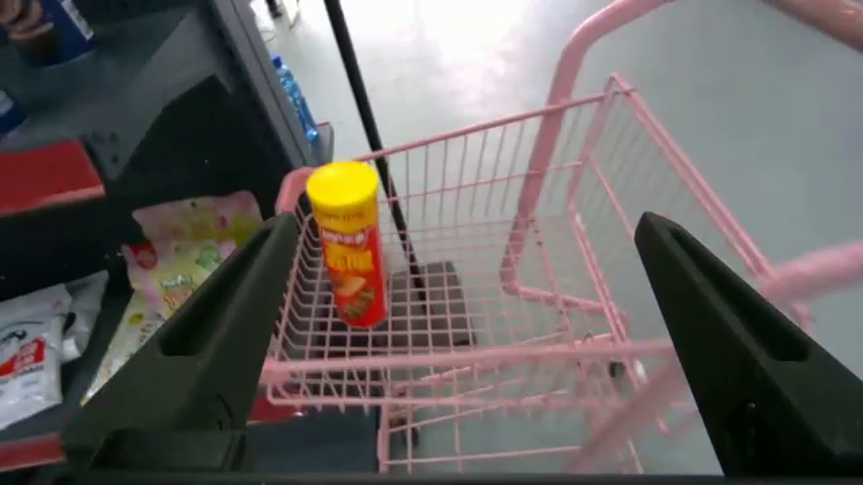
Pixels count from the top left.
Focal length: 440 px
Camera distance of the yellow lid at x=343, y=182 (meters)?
Approx. 0.428 m
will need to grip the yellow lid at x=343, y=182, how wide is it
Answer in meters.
Approx. 0.068 m
